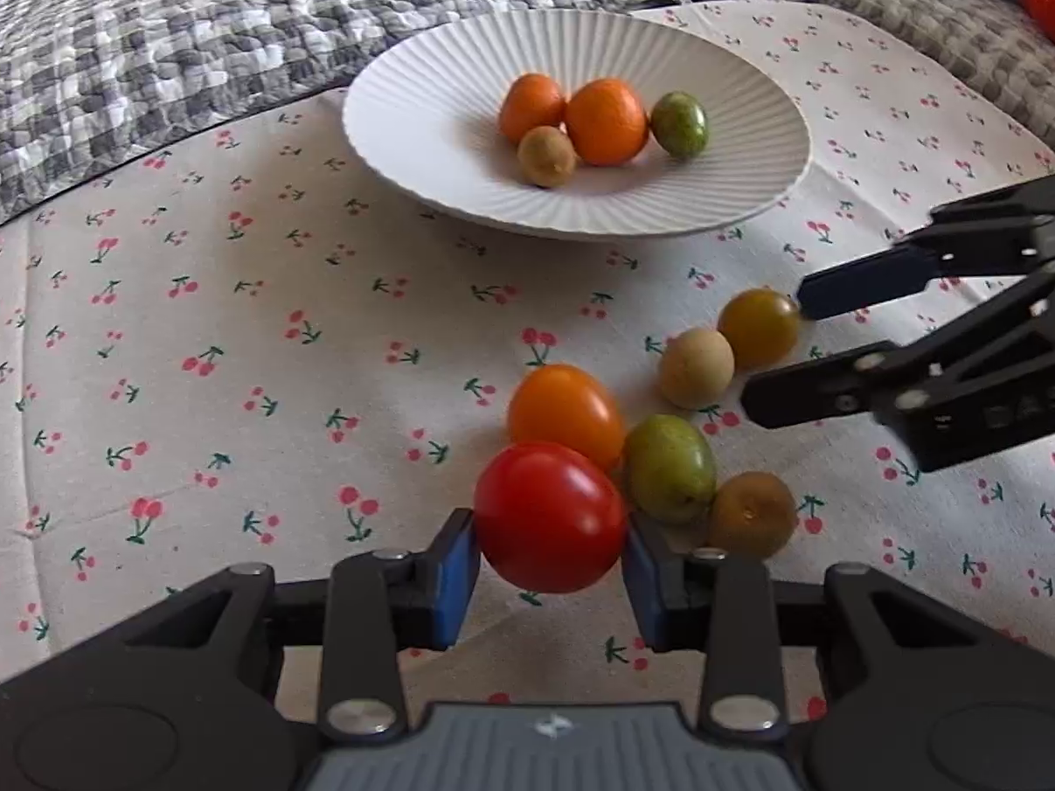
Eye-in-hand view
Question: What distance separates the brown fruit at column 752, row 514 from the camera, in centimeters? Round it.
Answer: 17 centimeters or so.

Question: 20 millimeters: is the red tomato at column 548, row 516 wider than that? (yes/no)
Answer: Yes.

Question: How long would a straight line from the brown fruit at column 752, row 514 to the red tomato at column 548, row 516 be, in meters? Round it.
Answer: Approximately 0.07 meters.

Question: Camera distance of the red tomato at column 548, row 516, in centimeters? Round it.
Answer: The camera is 13 centimeters from the red tomato at column 548, row 516.

